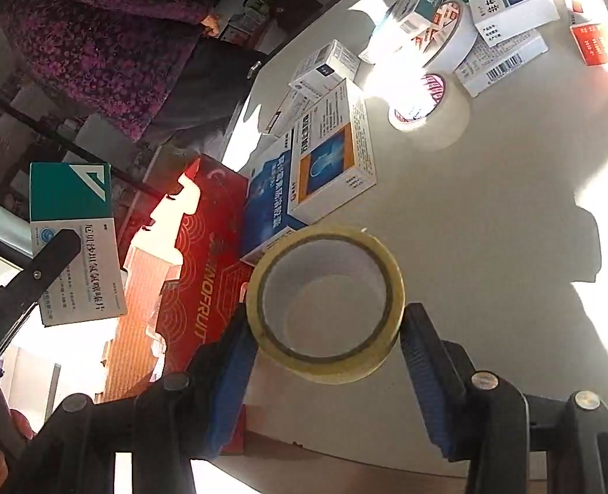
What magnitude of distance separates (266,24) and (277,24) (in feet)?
0.329

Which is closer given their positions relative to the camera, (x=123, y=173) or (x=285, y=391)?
(x=285, y=391)

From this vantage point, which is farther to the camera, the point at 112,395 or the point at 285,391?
the point at 112,395

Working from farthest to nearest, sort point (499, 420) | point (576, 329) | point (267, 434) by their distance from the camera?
point (267, 434), point (576, 329), point (499, 420)

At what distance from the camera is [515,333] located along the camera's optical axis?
0.146 meters

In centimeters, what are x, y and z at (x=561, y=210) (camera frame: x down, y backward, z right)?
(-1.6, -14.6, 12.8)

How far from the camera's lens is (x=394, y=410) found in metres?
0.182

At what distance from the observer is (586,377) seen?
109 millimetres

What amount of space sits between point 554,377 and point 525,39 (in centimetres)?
21.0

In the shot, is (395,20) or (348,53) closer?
(395,20)

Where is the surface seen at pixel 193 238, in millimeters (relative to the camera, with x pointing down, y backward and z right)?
(-7, -318, -101)

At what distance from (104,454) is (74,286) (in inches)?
6.26

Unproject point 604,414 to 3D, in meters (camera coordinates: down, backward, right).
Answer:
(0.041, -0.054, 0.067)

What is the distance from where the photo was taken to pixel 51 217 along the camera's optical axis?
0.191 metres

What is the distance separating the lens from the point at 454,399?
2.78 inches

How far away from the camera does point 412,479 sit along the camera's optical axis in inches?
6.05

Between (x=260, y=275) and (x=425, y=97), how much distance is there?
0.600 ft

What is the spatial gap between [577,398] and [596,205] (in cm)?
11.6

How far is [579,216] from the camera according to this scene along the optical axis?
0.448ft

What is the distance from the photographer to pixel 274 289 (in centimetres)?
11.8

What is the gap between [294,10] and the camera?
7.108 ft

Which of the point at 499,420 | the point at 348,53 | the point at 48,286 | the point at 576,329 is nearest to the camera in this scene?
the point at 499,420
